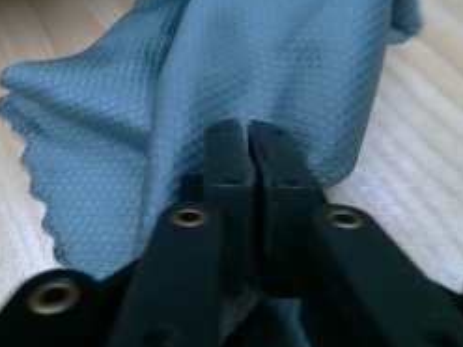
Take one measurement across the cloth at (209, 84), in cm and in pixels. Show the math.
True span ≈ 16.3 cm
Edges: (23, 160), (418, 1)
Span in the image = √((418 - 23)² + (160 - 1)²) = 426 px
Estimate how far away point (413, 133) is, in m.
0.141
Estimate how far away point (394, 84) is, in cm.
15.1
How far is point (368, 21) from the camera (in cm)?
11.7
